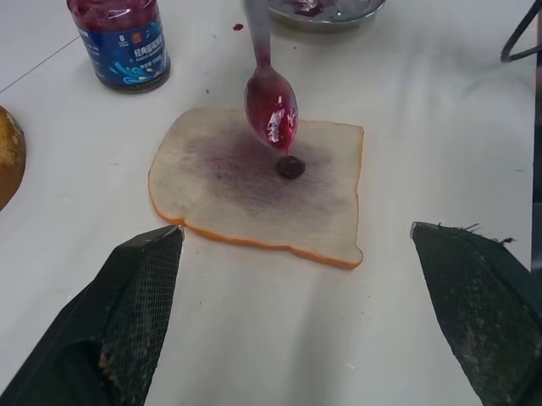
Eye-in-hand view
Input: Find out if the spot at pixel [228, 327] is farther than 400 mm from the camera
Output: no
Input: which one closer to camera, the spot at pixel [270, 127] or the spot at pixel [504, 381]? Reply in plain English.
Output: Of the two, the spot at pixel [270, 127] and the spot at pixel [504, 381], the one nearest the camera is the spot at pixel [504, 381].
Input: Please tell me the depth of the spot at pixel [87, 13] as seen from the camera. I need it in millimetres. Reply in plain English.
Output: From the viewpoint of this photo, the spot at pixel [87, 13] is 210 mm away.
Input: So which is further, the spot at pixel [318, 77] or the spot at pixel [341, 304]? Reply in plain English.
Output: Between the spot at pixel [318, 77] and the spot at pixel [341, 304], the greater distance from the camera belongs to the spot at pixel [318, 77].
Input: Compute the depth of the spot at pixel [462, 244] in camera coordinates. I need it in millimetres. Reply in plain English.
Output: The z-distance from the camera to the spot at pixel [462, 244] is 76 mm.
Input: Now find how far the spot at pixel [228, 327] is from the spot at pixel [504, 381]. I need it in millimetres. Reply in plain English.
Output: The distance of the spot at pixel [504, 381] from the spot at pixel [228, 327] is about 132 mm.
